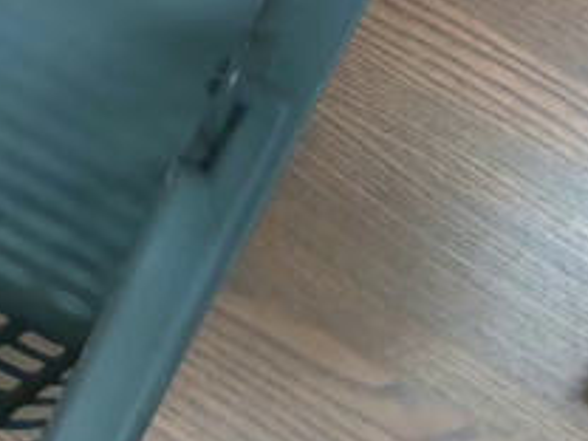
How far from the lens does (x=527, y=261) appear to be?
1.397ft

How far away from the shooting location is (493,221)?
1.401 ft

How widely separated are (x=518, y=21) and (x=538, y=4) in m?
0.012

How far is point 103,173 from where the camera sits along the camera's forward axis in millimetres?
447

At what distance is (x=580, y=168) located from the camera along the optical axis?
42.2cm

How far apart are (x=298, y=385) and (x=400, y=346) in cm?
5.2

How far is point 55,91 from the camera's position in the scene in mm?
449

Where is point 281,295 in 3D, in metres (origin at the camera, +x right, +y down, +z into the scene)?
(-0.006, 0.035, 0.440)

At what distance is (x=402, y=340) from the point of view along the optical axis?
434mm

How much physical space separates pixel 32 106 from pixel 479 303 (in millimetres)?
236

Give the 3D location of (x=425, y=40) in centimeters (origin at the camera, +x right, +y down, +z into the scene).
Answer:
(6.2, -8.5, 42.9)

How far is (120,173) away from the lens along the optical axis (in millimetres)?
446

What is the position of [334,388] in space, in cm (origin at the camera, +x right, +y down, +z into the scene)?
(1.9, 7.9, 43.9)

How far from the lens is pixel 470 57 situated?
0.426m

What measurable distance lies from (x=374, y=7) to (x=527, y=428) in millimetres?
209

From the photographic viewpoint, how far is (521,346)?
42.7 centimetres
